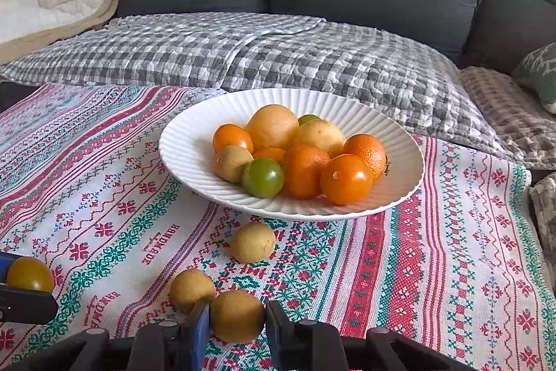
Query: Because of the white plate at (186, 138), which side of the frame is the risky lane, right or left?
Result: left
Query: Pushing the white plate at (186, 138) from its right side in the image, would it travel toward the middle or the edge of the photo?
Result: the edge
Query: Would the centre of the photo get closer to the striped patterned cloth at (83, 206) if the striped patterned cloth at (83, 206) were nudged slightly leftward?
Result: no
